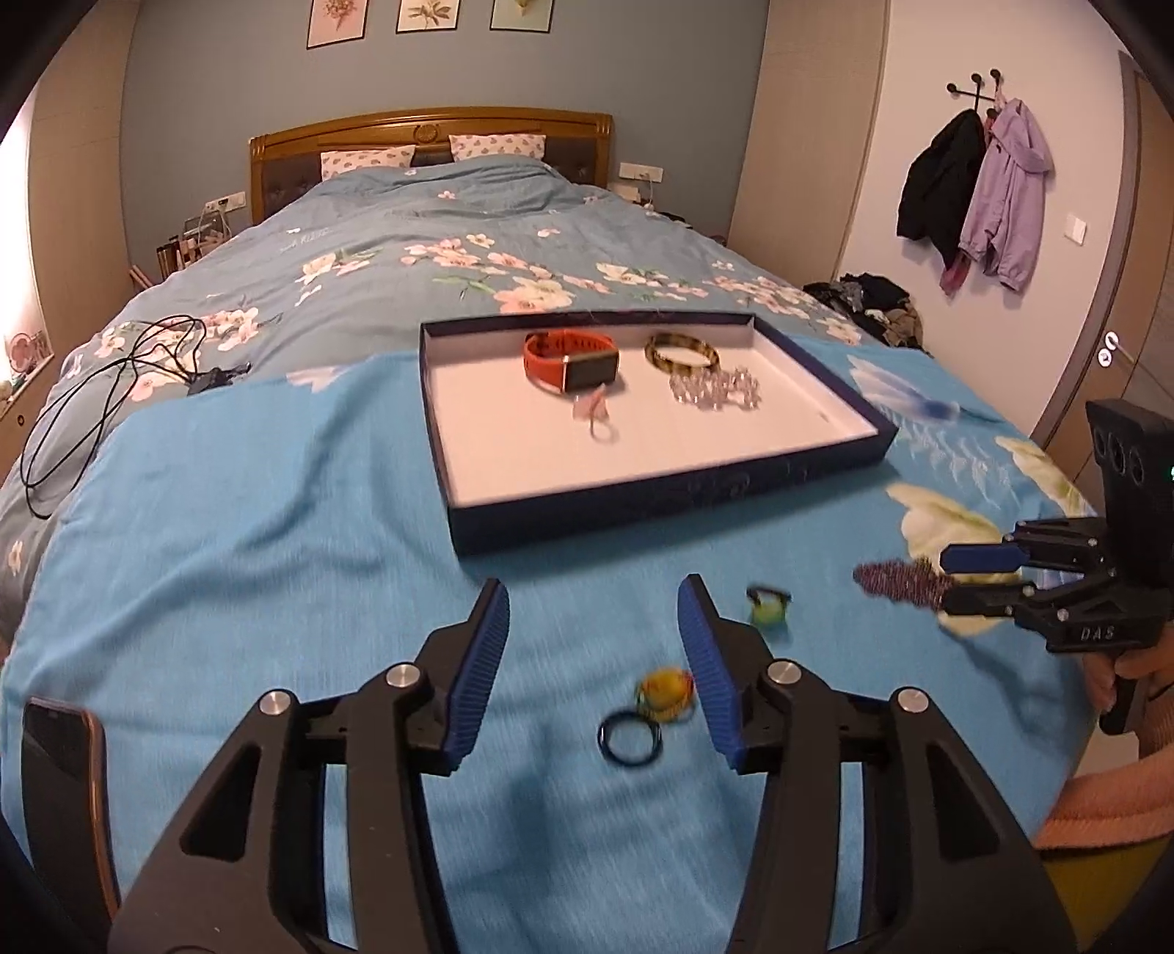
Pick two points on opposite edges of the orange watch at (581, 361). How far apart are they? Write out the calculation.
Actual size: about 6.3 cm
Edges: (523, 361), (618, 361)
Size in pixels = 618 - 523 = 95 px
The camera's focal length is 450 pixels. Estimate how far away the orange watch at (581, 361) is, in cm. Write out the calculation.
Distance from the camera = focal length * actual size / size in pixels = 450 * 6.3 / 95 = 29.8 cm
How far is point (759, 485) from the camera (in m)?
0.23
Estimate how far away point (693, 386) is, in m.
0.31
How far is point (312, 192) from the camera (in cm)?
133.6
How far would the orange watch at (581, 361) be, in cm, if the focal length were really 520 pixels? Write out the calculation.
Distance from the camera = focal length * actual size / size in pixels = 520 * 6.3 / 95 = 34.5 cm
